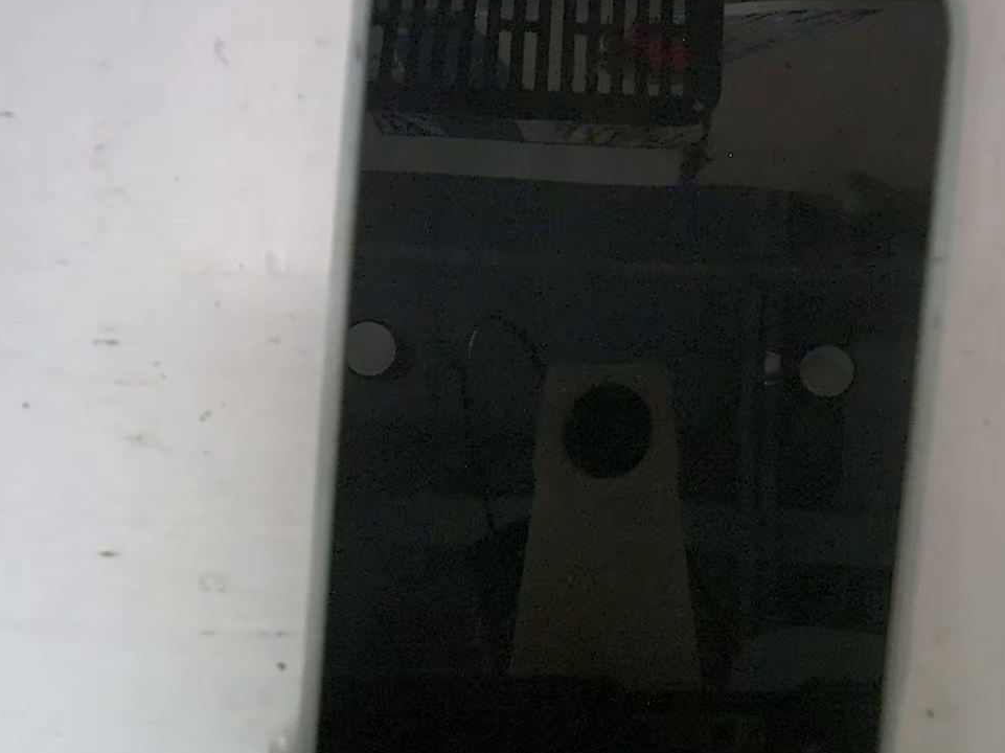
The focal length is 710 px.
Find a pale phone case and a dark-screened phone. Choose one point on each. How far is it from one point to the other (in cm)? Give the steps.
Pale phone case: at (915, 534), depth ≈ 9.7 cm
Dark-screened phone: at (626, 493), depth ≈ 9.0 cm
Difference across the image ≈ 4.0 cm
Depth difference = 9.7 − 9.0 = 0.7 cm
Distance = √(difference across the image² + depth difference²) = √(4.0² + 0.7²) = 4.1 cm
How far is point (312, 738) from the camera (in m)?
0.091
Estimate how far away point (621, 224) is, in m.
0.090
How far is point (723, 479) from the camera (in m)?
0.090
